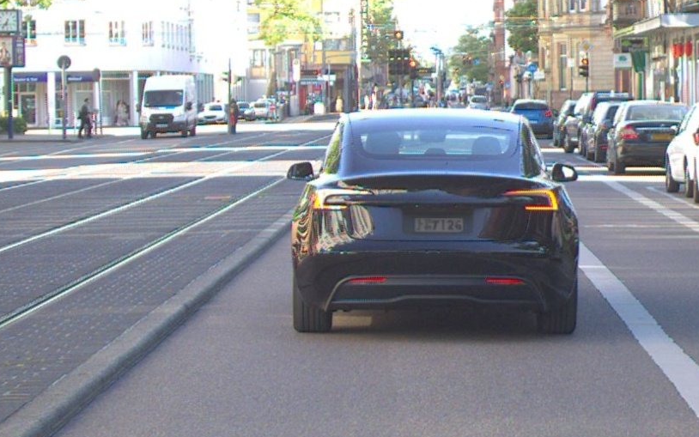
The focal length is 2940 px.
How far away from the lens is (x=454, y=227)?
1787 centimetres

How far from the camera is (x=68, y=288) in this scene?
24.1m

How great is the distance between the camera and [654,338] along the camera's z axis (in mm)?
19495

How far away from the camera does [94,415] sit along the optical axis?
14141mm

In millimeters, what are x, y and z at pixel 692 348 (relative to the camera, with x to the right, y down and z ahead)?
(2191, 828, 18763)

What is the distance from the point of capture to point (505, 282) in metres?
17.8

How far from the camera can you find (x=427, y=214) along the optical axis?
58.5ft

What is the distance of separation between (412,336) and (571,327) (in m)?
1.20

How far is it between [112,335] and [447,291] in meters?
2.37

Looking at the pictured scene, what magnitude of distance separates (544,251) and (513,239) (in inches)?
8.0

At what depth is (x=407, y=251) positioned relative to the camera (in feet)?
58.4

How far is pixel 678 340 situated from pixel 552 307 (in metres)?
1.66

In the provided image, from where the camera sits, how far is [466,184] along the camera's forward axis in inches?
699

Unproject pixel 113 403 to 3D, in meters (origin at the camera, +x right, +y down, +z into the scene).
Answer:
(-1.17, 0.92, 14.74)

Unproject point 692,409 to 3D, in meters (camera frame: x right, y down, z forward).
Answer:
(1.77, 0.98, 15.12)

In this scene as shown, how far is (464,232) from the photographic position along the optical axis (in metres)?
17.8
